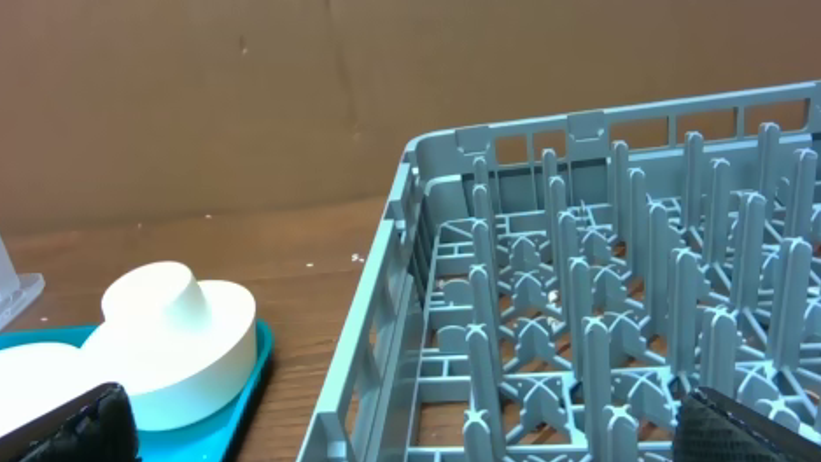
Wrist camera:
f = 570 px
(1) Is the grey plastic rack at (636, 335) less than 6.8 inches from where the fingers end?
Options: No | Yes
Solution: No
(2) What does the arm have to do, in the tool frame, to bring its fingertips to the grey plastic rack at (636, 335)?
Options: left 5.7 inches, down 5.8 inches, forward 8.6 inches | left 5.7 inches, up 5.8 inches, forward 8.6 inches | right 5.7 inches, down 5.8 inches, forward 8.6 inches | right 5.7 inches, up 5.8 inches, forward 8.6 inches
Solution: right 5.7 inches, down 5.8 inches, forward 8.6 inches
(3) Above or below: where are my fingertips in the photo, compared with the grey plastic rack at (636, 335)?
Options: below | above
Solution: below
